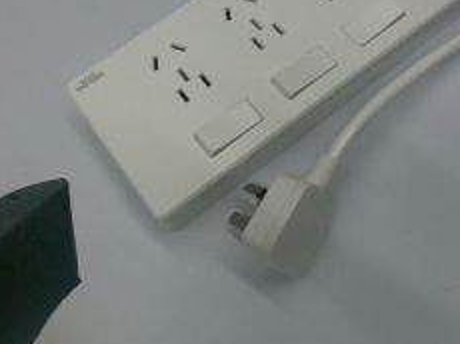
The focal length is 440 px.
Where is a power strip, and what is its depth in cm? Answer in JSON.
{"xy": [205, 97], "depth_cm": 20.2}
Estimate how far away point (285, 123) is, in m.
0.194
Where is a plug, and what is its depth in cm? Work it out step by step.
Pixel: (283, 231)
Opposite edges: (263, 256), (301, 181)
Size in pixels = √((301 - 263)² + (256 - 181)²) = 84 px
True size ≈ 3.3 cm
Depth = focal length × true size / size in pixels = 440 × 3.3 / 84 = 17.3 cm
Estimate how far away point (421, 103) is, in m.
0.218
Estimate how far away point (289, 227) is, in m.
0.169
